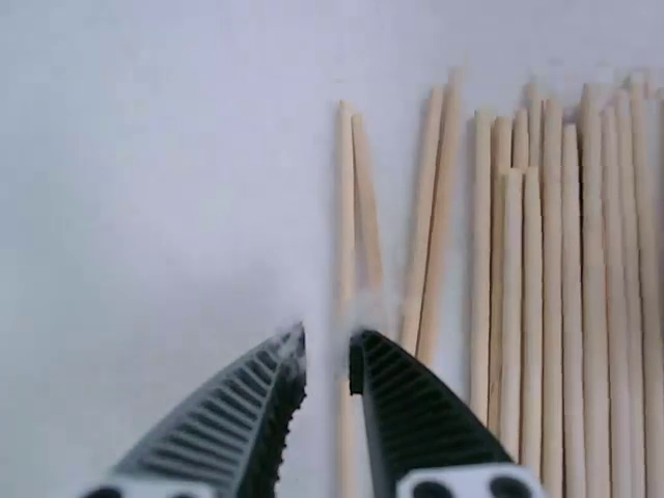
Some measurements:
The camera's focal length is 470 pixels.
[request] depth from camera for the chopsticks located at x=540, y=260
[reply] Roughly 15.9 centimetres
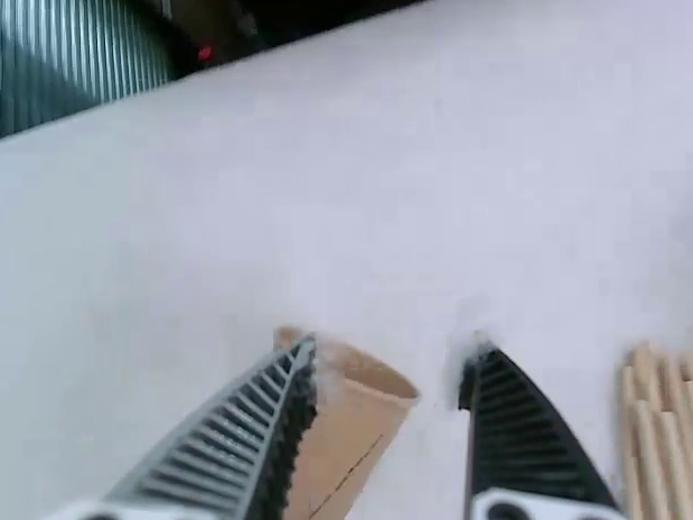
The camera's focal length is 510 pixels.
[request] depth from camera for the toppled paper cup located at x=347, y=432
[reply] Roughly 26.0 centimetres
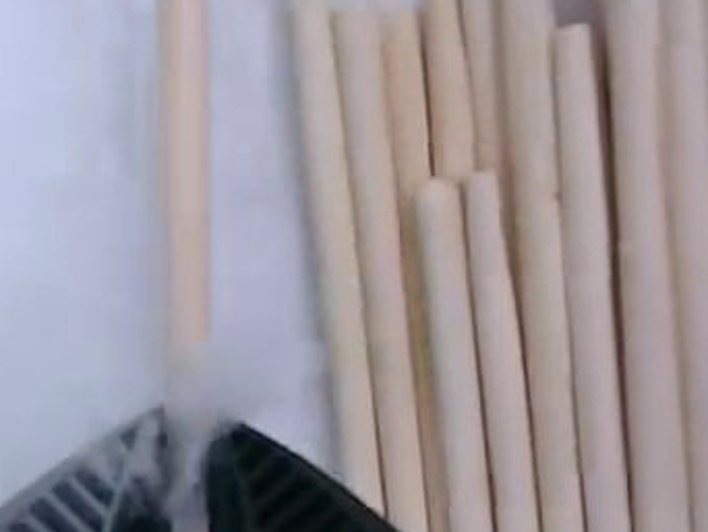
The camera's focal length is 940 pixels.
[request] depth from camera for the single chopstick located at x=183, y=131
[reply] Roughly 12.2 centimetres
